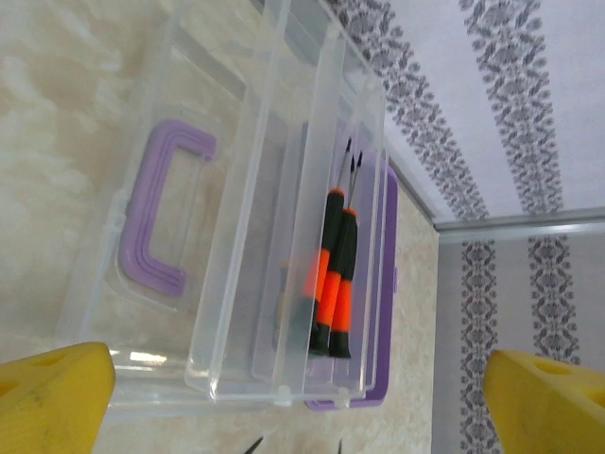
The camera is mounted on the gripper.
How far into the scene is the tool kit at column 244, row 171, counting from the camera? 17.0 centimetres
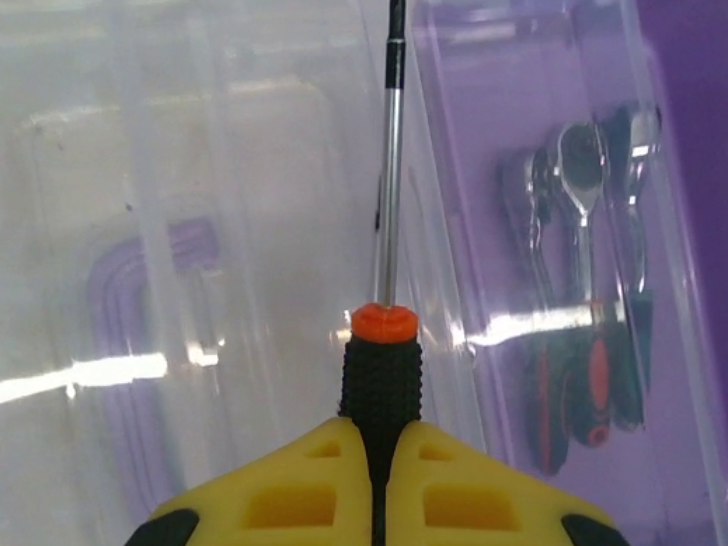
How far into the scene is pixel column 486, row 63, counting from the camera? 25.6 centimetres
